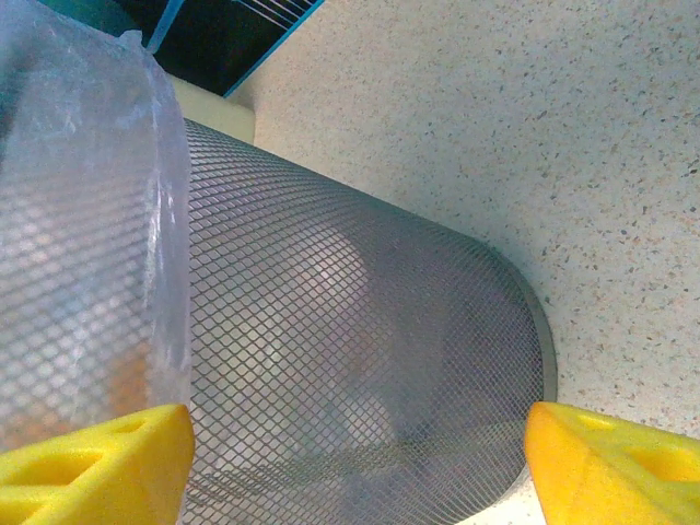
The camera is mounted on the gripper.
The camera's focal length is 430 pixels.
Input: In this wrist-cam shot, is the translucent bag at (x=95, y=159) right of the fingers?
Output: No
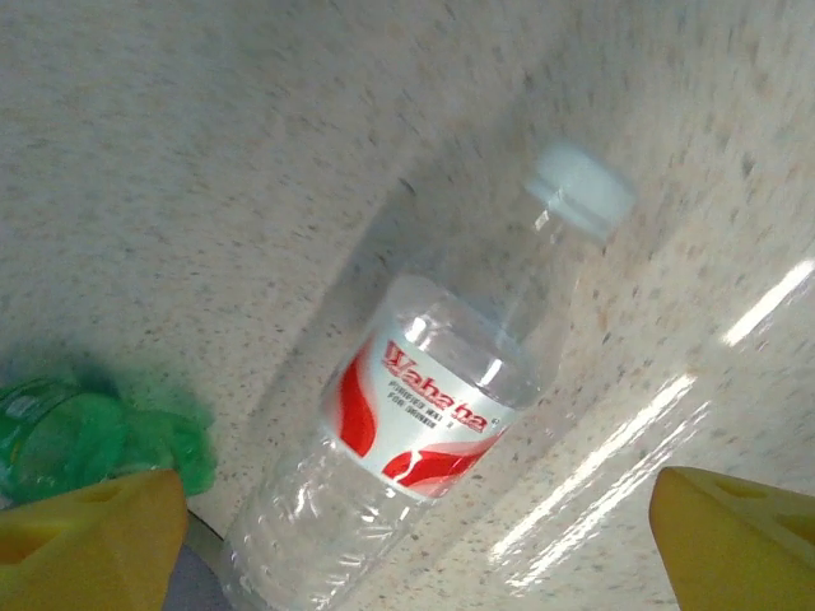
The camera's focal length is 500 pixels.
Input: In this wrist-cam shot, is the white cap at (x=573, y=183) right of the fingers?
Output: Yes
